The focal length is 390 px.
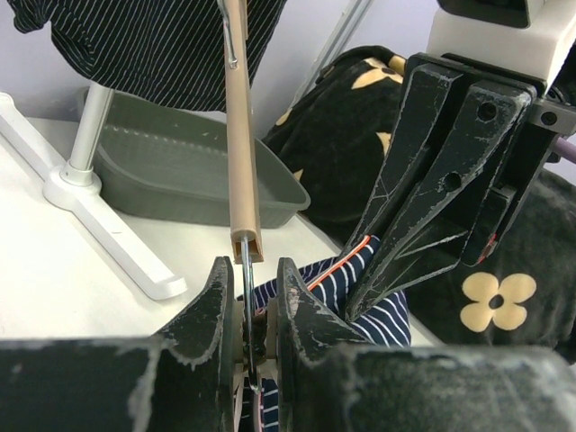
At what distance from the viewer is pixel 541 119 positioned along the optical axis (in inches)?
6.74

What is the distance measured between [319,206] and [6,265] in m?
0.487

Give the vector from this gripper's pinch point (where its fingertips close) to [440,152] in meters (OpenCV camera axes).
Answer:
(0.080, -0.048, 0.031)

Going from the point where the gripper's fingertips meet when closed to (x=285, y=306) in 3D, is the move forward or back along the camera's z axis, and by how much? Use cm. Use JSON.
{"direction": "back", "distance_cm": 5.2}

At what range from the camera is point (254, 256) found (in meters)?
0.147

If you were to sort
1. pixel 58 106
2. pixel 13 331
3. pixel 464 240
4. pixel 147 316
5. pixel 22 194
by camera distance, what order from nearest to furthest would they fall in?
pixel 464 240 < pixel 13 331 < pixel 147 316 < pixel 22 194 < pixel 58 106

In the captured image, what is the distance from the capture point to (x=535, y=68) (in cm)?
16.8

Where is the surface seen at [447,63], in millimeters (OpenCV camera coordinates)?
(74, -71, 185)

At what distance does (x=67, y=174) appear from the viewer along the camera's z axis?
1.346ft

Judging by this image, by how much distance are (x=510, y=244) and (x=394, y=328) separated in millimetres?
454

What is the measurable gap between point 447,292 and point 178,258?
1.314 feet

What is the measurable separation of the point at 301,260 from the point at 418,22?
556mm

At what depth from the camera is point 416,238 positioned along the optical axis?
198 mm

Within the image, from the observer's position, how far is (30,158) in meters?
0.437

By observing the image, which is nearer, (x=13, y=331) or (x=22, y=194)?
(x=13, y=331)

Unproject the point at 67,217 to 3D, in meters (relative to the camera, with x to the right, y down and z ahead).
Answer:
(-0.241, 0.001, 0.407)

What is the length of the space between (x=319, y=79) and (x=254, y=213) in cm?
74.4

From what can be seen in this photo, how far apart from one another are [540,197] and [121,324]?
0.590 meters

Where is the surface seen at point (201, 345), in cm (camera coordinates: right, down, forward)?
(-1.7, 2.4, 7.3)

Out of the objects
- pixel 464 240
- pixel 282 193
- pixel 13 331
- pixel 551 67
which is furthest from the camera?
pixel 282 193

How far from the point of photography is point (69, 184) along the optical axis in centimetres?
41.1

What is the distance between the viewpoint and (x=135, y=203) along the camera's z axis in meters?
0.453

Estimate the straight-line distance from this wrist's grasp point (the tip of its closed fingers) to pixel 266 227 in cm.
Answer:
47.1

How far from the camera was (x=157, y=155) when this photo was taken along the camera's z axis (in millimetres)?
620

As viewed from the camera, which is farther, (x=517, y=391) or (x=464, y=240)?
(x=464, y=240)

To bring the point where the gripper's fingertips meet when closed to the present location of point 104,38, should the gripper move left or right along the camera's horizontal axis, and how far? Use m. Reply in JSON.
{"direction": "left", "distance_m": 0.137}

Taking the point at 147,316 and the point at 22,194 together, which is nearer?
the point at 147,316
